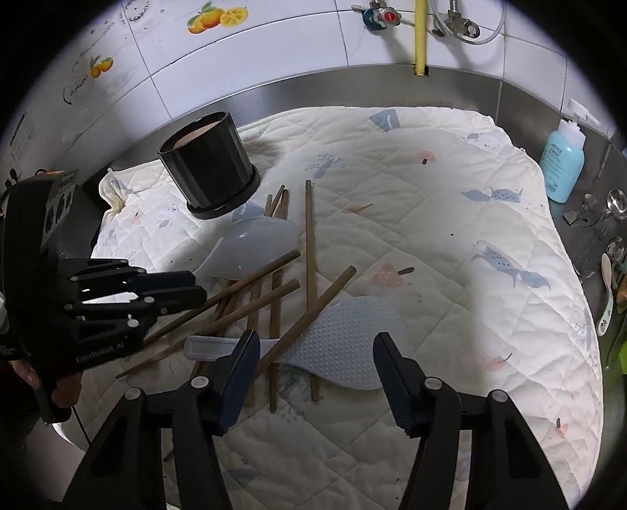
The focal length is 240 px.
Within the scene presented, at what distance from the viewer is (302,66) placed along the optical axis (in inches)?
11.24

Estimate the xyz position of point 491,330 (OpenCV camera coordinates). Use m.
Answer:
(0.139, 0.047, 0.148)

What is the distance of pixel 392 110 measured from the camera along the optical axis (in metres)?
0.307

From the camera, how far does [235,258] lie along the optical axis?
0.768 ft

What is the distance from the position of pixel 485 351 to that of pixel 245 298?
0.208 m

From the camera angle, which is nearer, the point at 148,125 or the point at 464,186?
the point at 464,186

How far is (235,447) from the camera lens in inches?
5.43

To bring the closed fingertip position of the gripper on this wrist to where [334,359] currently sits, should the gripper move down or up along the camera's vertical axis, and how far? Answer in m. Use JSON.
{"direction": "down", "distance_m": 0.025}

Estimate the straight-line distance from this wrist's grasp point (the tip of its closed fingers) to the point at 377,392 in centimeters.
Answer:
6.5

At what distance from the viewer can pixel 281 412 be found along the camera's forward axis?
151mm

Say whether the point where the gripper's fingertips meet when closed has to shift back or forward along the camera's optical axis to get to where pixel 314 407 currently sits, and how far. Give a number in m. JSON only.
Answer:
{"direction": "forward", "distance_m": 0.020}

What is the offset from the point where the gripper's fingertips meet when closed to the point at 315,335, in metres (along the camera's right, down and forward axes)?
(-0.001, 0.010, 0.038)

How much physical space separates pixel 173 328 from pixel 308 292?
142mm

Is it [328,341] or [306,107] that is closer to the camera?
[328,341]

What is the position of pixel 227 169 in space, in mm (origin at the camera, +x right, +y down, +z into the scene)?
(-105, -121, 257)

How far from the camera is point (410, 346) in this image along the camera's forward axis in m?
0.158

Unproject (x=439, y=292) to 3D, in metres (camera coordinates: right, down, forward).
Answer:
(0.101, 0.017, 0.176)

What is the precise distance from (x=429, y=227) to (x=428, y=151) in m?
0.149

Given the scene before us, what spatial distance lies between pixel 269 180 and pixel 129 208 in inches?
13.46

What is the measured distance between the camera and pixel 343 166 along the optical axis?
0.960 ft

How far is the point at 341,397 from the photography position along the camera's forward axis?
0.149 meters

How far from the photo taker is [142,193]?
15.73 inches

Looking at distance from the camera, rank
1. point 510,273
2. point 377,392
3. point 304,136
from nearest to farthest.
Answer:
point 377,392, point 510,273, point 304,136

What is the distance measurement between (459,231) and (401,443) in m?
0.193

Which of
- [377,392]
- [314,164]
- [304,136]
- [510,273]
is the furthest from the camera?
[304,136]

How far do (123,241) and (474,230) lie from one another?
516 millimetres

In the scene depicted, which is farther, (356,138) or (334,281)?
(356,138)
